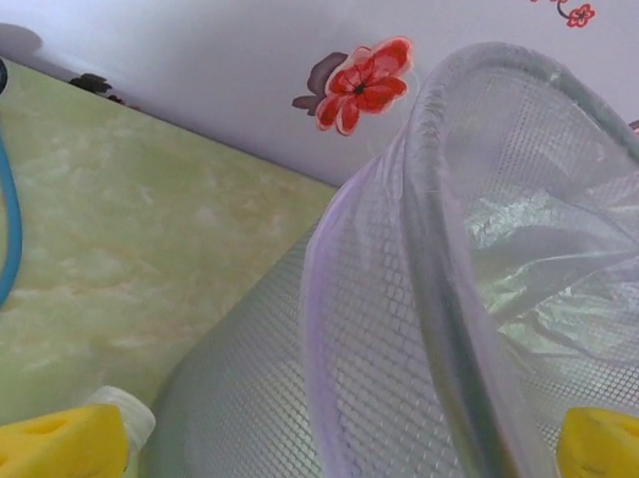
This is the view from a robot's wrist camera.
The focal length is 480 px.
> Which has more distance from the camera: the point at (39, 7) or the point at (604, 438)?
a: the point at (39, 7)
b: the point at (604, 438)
a: the point at (39, 7)
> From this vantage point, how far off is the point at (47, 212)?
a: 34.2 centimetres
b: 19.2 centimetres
a: 34.2 centimetres
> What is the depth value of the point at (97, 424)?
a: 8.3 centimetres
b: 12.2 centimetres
a: 8.3 centimetres
